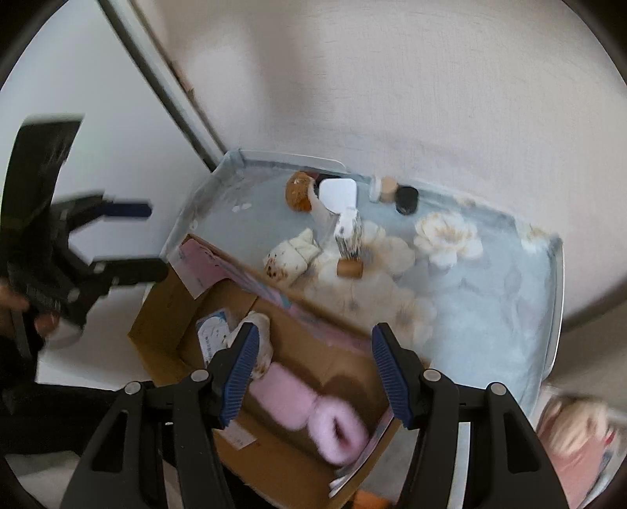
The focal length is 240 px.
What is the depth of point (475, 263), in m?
0.266
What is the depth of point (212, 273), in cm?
31.8
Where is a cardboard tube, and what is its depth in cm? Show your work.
Position in the image: (348, 268)
Edges: (336, 267), (363, 270)
Apparent size = √((363 − 336)² + (270 − 267)²) = 27 px
Physical size ≈ 3.4 cm
Depth = focal length × physical size ÷ apparent size = 240 × 3.4 ÷ 27 = 30.2 cm
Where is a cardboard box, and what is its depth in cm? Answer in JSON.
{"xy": [164, 313], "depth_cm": 28.2}
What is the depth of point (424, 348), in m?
0.241
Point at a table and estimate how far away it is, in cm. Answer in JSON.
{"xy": [509, 297], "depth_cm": 23.2}
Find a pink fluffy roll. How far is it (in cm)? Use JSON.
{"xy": [309, 410], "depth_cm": 21.7}
